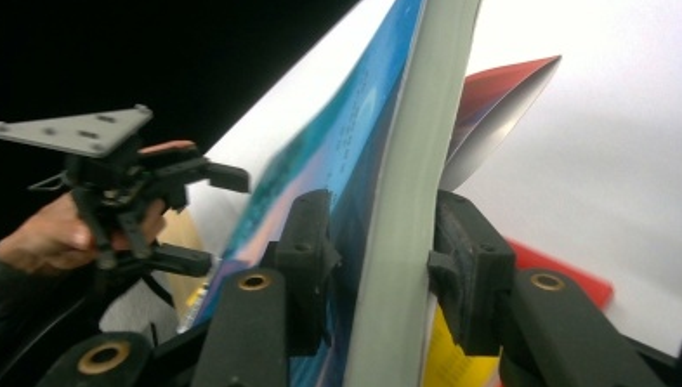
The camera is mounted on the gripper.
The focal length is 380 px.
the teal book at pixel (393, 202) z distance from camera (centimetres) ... 8.5
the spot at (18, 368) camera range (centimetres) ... 37.0
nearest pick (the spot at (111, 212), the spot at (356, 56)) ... spot at (111, 212)
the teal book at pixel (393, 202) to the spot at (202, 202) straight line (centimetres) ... 41.7
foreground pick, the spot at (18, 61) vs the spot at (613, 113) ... spot at (613, 113)
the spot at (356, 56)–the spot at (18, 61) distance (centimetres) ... 78.2
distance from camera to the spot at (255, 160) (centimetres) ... 43.8
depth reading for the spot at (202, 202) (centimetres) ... 46.1
